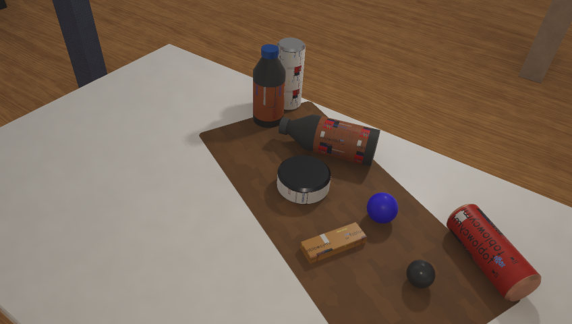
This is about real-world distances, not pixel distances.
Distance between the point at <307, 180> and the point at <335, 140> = 9.7 centimeters
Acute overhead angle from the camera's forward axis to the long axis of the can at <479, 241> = 22 deg
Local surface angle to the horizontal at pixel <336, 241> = 0 deg
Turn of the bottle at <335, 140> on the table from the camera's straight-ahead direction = 73 deg
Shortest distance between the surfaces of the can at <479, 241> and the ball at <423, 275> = 6.5 centimeters
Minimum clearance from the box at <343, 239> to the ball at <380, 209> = 2.4 centimeters
